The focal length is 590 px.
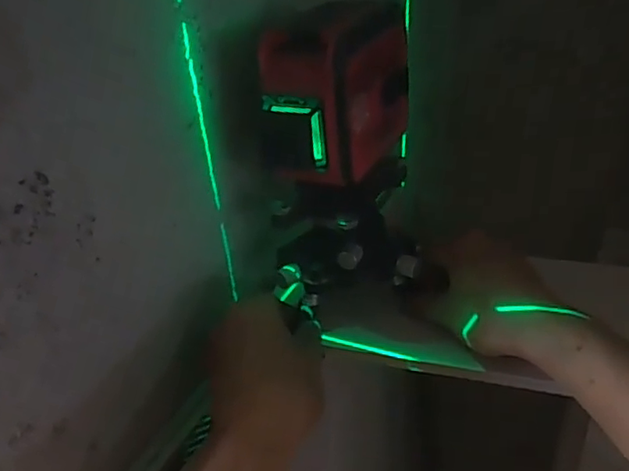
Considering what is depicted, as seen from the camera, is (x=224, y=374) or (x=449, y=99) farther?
(x=449, y=99)

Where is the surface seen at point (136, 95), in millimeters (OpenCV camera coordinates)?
(-101, -80, 337)

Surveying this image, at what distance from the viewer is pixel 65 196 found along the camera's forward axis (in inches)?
11.97

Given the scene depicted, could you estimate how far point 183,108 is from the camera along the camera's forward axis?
1.232ft

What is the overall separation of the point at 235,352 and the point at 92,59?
7.31 inches

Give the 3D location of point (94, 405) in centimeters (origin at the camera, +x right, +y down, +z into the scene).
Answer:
(-12.9, 10.0, 35.1)

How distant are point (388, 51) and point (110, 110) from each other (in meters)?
0.19

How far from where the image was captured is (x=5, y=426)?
0.30m

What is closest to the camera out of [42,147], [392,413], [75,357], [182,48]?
[42,147]

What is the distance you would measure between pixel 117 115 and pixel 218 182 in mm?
109

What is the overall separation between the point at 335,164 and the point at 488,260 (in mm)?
121

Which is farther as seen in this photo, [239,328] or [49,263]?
[239,328]

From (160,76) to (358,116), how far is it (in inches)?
4.88

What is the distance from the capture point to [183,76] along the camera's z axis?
1.217 ft

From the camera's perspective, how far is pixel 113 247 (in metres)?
0.34

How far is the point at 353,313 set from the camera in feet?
1.52

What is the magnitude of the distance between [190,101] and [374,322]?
0.21m

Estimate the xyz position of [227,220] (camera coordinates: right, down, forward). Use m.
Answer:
(-0.065, -0.011, 0.442)

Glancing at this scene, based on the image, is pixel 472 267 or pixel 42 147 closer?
pixel 42 147

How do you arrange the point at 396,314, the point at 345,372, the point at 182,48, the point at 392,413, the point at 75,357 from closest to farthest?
the point at 75,357
the point at 182,48
the point at 396,314
the point at 345,372
the point at 392,413

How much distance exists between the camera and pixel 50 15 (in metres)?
0.28

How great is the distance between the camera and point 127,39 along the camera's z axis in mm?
323

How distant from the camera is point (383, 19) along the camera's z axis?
0.40 m
